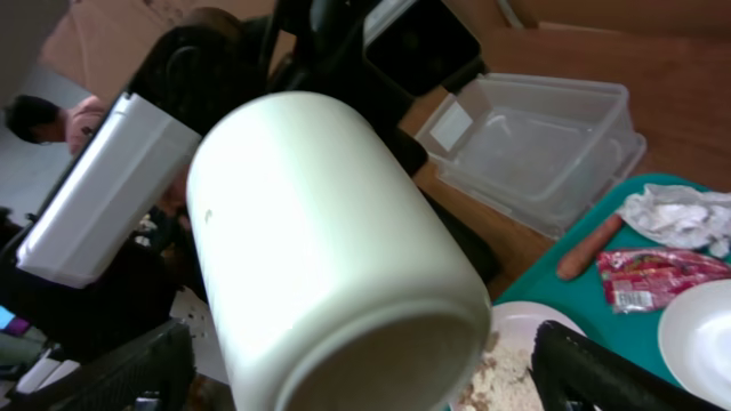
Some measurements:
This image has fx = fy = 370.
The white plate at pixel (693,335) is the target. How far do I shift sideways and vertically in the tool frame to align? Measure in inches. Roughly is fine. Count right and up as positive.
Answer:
12, -7
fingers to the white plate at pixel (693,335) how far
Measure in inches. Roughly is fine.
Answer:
15
